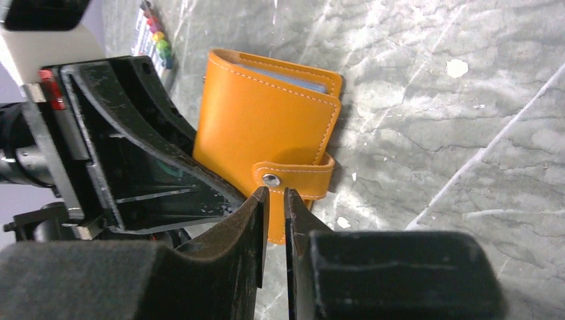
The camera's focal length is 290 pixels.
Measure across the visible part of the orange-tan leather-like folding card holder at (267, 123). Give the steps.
Physical size ~ 7.6 cm
Edges: (196, 137), (333, 159)
Size in the image = sqrt((333 - 196)**2 + (159 - 137)**2) = 139 px
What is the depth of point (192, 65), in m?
0.279
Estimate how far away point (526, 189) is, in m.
0.100
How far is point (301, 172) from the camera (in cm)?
14.5
